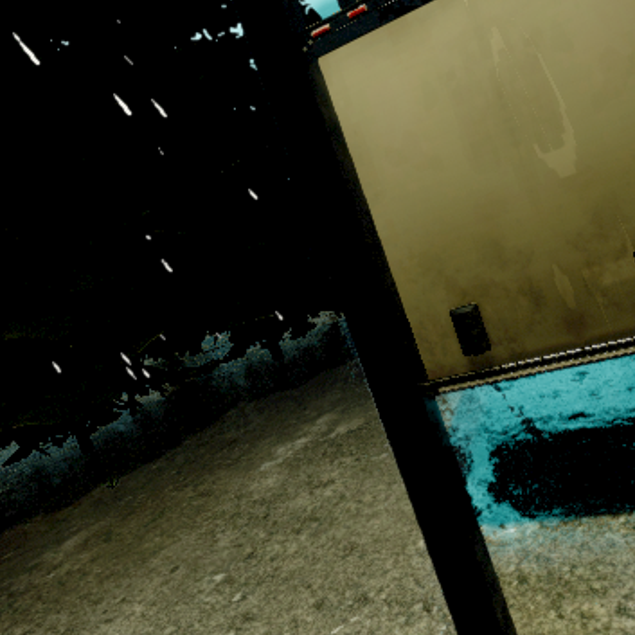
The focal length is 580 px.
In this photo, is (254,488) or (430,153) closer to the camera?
(430,153)

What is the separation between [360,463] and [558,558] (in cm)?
264

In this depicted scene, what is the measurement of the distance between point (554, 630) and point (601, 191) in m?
2.37

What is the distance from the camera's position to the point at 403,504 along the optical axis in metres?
4.92

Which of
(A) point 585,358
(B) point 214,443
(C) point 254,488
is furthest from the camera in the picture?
(B) point 214,443

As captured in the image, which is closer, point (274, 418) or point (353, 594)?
point (353, 594)

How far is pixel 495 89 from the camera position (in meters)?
3.28

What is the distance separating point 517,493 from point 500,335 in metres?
1.51

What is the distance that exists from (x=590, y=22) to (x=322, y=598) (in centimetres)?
395

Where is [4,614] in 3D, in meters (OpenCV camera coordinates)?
(-2.93, 2.76, 5.62)

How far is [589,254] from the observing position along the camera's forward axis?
3337 mm

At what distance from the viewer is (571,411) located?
18.0 ft

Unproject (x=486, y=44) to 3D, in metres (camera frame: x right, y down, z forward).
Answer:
(0.98, -1.59, 3.23)

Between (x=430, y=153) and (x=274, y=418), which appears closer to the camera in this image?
(x=430, y=153)

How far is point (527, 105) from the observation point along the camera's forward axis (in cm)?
324

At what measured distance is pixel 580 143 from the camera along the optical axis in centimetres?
319

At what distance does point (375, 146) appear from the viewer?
363cm

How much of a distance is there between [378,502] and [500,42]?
12.3 ft

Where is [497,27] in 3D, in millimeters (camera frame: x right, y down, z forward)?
(1034, -1669, 3191)

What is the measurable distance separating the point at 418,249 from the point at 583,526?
209cm

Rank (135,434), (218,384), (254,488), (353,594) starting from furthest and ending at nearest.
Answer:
(218,384)
(135,434)
(254,488)
(353,594)

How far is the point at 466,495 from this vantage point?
2329 millimetres

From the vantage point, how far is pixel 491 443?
5426mm
